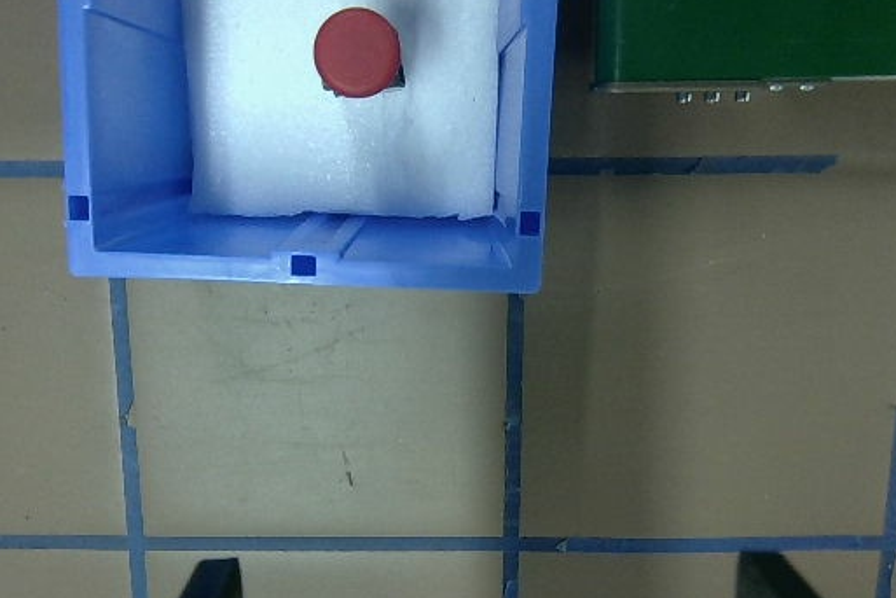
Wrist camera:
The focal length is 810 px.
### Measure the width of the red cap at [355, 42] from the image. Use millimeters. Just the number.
37

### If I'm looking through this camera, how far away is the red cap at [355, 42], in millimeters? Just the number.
351

